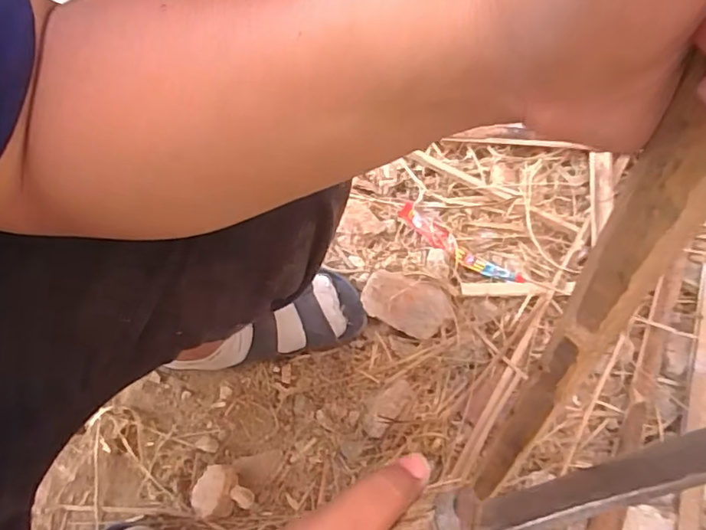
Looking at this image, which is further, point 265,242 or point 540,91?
point 265,242

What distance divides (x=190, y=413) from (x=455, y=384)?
1.096 feet

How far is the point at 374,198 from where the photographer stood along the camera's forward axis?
0.76 metres

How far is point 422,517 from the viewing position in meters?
0.25

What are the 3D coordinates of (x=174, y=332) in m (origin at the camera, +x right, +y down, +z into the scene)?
(-0.114, 0.043, 0.353)

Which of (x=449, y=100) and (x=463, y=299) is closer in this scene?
(x=449, y=100)

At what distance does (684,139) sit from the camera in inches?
6.23

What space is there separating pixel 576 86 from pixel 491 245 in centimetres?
61.4

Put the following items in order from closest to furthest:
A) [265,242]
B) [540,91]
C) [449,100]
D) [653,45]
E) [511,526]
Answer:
[653,45], [540,91], [449,100], [511,526], [265,242]

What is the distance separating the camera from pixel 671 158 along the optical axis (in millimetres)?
166

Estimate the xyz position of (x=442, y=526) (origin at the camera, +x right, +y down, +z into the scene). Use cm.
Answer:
(3.9, 11.5, 24.2)

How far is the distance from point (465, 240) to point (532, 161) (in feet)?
0.49

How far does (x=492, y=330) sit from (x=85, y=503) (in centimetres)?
53.7

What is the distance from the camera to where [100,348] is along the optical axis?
1.129 ft

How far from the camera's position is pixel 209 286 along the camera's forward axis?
1.104 feet

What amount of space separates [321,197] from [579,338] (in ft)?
0.53

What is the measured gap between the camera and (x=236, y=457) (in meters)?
0.67

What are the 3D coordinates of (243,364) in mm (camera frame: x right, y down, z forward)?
(-137, 126, 695)

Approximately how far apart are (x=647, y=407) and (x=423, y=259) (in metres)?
0.33

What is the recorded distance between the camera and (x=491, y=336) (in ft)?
2.27

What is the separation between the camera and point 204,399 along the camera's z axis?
70.0 centimetres

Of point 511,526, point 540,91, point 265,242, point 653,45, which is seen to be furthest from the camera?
point 265,242
